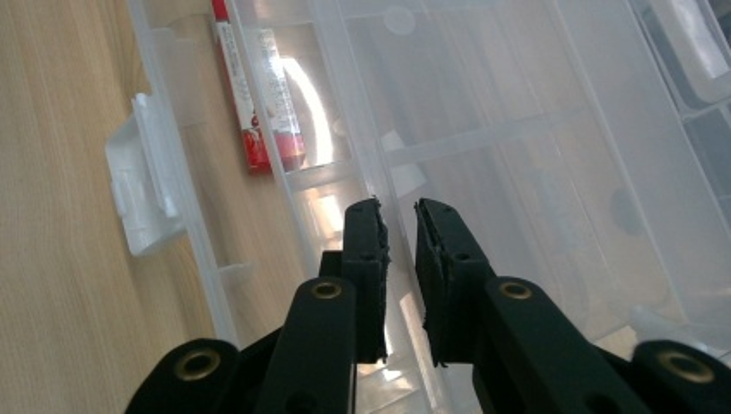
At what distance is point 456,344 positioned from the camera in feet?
0.273

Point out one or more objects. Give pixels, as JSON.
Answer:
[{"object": "thin plastic wall", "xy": [397, 285]}]

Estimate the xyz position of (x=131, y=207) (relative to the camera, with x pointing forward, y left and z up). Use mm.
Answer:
(203, 127, -1)

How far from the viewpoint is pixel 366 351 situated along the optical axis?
83mm

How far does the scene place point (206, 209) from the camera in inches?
10.39

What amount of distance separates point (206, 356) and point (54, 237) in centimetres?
24.3

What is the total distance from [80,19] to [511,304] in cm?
34.9

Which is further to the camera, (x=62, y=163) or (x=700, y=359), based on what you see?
(x=62, y=163)

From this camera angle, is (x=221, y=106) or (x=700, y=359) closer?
(x=700, y=359)

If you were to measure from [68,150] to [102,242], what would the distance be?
2.66 inches

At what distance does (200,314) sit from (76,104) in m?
0.170

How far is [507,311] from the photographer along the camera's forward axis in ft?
0.222

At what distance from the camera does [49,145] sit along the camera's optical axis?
24.7 cm

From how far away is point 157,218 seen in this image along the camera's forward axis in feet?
0.617

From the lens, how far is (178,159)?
6.85 inches

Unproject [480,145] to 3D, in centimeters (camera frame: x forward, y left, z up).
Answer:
(22.9, -7.1, 3.7)

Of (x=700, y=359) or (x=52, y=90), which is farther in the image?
(x=52, y=90)

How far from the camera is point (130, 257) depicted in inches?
9.59
